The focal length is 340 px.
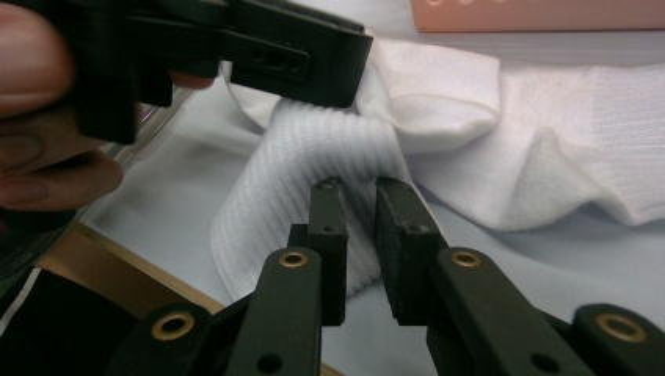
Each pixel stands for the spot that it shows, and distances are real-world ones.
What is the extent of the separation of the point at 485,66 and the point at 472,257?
0.108 metres

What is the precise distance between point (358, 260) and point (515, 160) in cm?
6.8

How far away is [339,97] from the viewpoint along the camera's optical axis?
11.4 centimetres

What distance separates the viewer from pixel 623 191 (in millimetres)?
108

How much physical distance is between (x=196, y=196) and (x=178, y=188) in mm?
15

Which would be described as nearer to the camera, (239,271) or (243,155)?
(239,271)

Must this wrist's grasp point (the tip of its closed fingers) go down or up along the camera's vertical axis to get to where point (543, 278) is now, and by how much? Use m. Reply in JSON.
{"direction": "down", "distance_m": 0.018}

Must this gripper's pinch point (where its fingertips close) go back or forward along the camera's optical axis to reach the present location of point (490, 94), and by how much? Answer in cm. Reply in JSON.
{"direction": "forward", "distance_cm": 2.7}

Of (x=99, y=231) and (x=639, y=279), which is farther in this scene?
(x=99, y=231)

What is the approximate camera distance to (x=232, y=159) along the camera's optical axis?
0.567 feet

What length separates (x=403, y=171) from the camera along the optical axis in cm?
10.3

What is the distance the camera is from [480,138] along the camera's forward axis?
127 millimetres

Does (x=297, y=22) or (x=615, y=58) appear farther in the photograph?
(x=615, y=58)

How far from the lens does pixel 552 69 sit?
14.7 cm

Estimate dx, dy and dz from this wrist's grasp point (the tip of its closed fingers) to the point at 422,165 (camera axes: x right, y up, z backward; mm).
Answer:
(26, 17, -19)

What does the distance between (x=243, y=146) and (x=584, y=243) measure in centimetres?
14.8

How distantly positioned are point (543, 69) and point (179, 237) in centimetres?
17.8

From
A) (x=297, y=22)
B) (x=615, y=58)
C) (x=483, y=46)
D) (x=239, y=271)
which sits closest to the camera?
(x=297, y=22)

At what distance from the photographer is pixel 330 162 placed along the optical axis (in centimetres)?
10.0

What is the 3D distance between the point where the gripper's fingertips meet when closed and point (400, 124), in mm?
32

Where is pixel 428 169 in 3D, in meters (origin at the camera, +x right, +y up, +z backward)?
(0.037, 0.007, -0.130)

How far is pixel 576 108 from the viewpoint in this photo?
13.2cm

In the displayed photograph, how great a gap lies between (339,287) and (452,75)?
0.370ft

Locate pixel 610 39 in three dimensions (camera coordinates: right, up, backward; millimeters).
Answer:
(122, 65, -148)

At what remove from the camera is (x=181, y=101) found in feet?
0.718

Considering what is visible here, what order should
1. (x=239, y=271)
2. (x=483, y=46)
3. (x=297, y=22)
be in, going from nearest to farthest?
(x=297, y=22) < (x=239, y=271) < (x=483, y=46)

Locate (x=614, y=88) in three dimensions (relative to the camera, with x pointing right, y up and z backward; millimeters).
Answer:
(111, 39, -133)
